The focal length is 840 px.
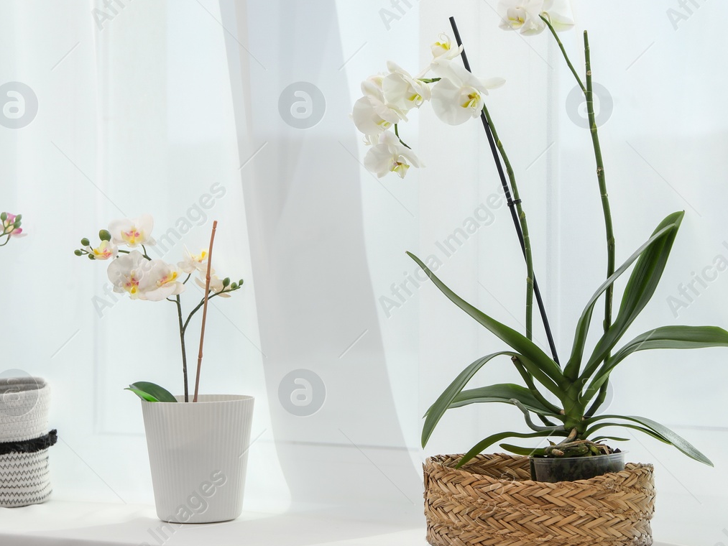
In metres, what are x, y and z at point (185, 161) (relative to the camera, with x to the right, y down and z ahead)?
(-0.29, -0.18, 1.38)

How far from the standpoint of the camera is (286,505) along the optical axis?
1.30m

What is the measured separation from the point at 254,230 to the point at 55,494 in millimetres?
573

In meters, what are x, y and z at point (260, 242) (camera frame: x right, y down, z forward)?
(-0.16, -0.05, 1.29)

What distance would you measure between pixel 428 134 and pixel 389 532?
56 centimetres

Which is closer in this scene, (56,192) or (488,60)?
(488,60)

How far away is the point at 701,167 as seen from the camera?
105 cm

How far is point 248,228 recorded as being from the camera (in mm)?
1303

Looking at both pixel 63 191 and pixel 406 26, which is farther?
pixel 63 191

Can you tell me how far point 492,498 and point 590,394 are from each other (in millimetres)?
163

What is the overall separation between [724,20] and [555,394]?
53 centimetres

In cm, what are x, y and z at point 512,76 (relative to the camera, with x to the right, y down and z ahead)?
(21, -27, 115)

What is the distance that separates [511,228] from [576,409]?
0.31m

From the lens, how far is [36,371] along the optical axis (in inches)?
57.4

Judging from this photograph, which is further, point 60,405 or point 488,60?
point 60,405

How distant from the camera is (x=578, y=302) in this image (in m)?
1.13

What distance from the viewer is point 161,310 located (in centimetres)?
139

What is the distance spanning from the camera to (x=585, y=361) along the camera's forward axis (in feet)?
3.74

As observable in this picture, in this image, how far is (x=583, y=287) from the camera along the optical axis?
1.12 meters

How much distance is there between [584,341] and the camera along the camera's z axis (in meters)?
0.92

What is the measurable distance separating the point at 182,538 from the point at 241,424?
164 mm
